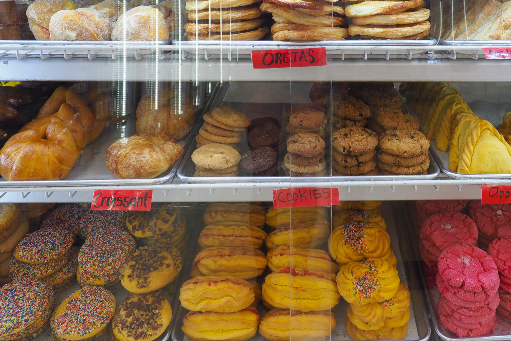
Q: What's the end-to-end length of the yellow sugar-coated cookie near (216, 294), in centimetres? No need to be exact.
A: I'd put the yellow sugar-coated cookie near (216, 294) at 10 centimetres.
Q: How far is the yellow sugar-coated cookie near (216, 294) from where the picture was taken, in centimetres? No need to be exact.
A: It's roughly 55 centimetres from the lens.
